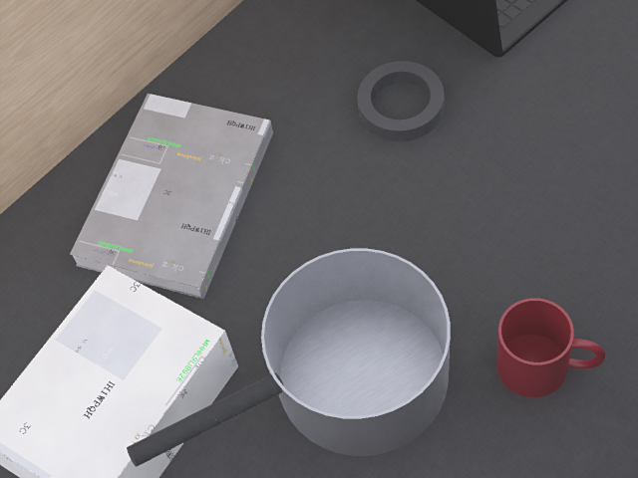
Judging from the image, how far is the pot seen at (343,358) from the mug seen at (538,343)? Roughly is fine. Spell it out.

twenty-two centimetres

Distance of the mug seen at (538,343) from the lens? Roughly is fine. Spell it out.

one hundred forty-two centimetres

How much distance lies between the surface at (45,400) and the book seen at (173,194), point to point? Roughly is fine. Spell it out.

thirty-two centimetres

Using depth, how far is the surface at (182,138) from the surface at (468,459)? Roughly is fine. Spell it out.

fifty-four centimetres

